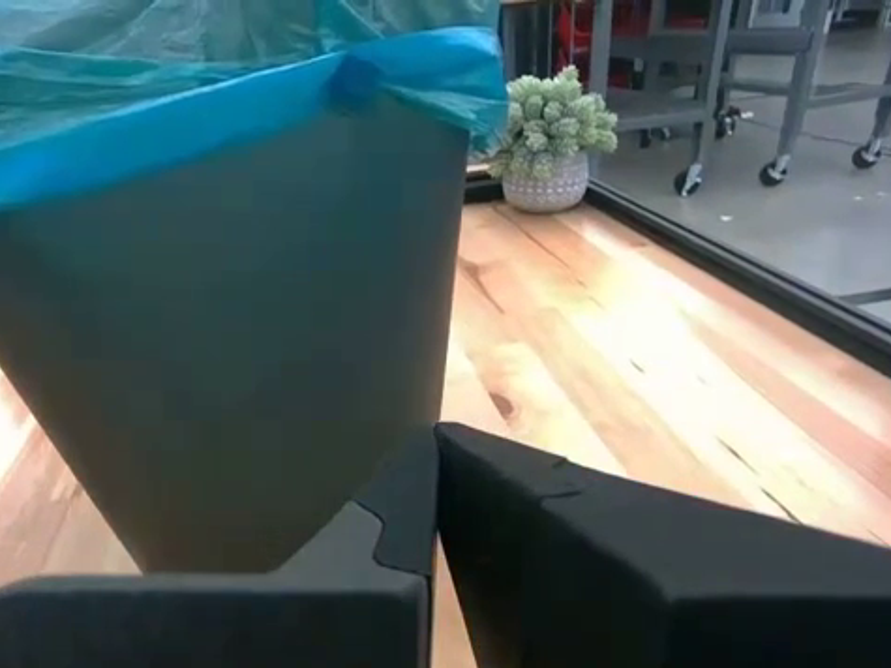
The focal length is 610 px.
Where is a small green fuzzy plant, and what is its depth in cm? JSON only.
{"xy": [561, 119], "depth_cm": 62.0}
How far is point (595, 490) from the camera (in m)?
0.064
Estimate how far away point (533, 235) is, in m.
0.623
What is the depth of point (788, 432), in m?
0.330
